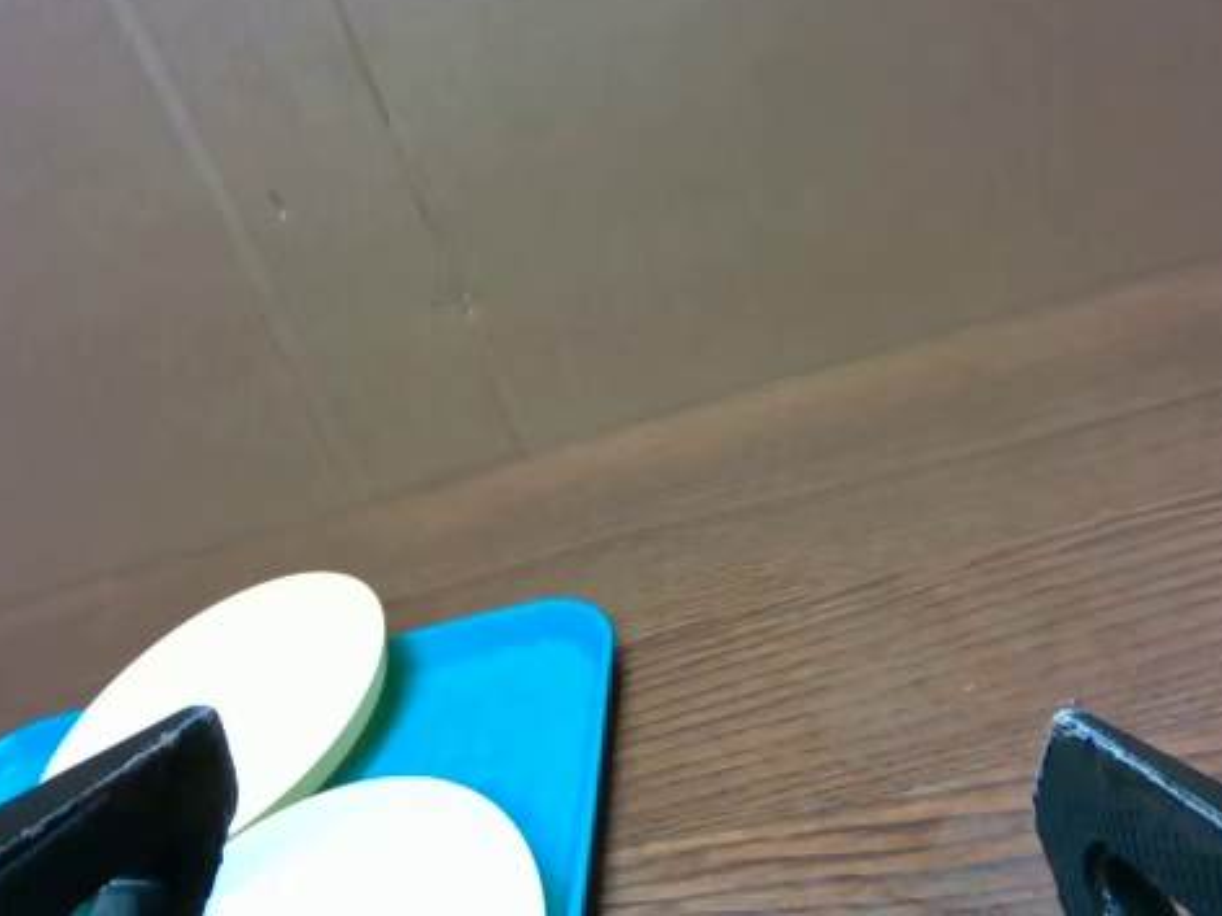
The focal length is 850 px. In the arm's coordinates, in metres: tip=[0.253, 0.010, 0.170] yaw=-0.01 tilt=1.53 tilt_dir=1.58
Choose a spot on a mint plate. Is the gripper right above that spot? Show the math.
Mint plate: at (393, 852)
Spot straight below the gripper: below the image
Error right in the image: about -0.160 m
Error up in the image: about 0.151 m
Image right, in the arm's axes = (cos(yaw), sin(yaw)) = (cos(-0.01), sin(-0.01)) = (1.000, -0.010)
Image up, in the arm's axes = (-sin(yaw), cos(yaw)) = (0.010, 1.000)
Move = error right * image right + error up * image up = -0.160 * (1.000, -0.010) + 0.151 * (0.010, 1.000) = (-0.158, 0.153) m
Target = tip + move = (0.253, 0.010) + (-0.158, 0.153) = (0.095, 0.163) m
Length of the move = sqrt((-0.158)^2 + 0.153^2) = 0.220 m
Lined up (within 0.02 m)? 0.220 >= 0.02, so no
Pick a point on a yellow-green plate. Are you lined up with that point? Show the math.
Yellow-green plate: at (252, 670)
Spot straight below the gripper: below the image
Error right in the image: about -0.285 m
Error up in the image: about 0.292 m
Image right, in the arm's axes = (cos(yaw), sin(yaw)) = (cos(-0.01), sin(-0.01)) = (1.000, -0.010)
Image up, in the arm's axes = (-sin(yaw), cos(yaw)) = (0.010, 1.000)
Move = error right * image right + error up * image up = -0.285 * (1.000, -0.010) + 0.292 * (0.010, 1.000) = (-0.282, 0.295) m
Target = tip + move = (0.253, 0.010) + (-0.282, 0.295) = (-0.029, 0.305) m
Length of the move = sqrt((-0.282)^2 + 0.295^2) = 0.408 m
Lined up (within 0.02 m)? 0.408 >= 0.02, so no
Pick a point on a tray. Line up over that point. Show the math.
Tray: at (522, 670)
Spot straight below the gripper: below the image
Error right in the image: about -0.120 m
Error up in the image: about 0.249 m
Image right, in the arm's axes = (cos(yaw), sin(yaw)) = (cos(-0.01), sin(-0.01)) = (1.000, -0.010)
Image up, in the arm's axes = (-sin(yaw), cos(yaw)) = (0.010, 1.000)
Move = error right * image right + error up * image up = -0.120 * (1.000, -0.010) + 0.249 * (0.010, 1.000) = (-0.118, 0.250) m
Target = tip + move = (0.253, 0.010) + (-0.118, 0.250) = (0.135, 0.260) m
Length of the move = sqrt((-0.118)^2 + 0.250^2) = 0.276 m
Lined up already (within 0.02 m)? 0.276 >= 0.02, so no
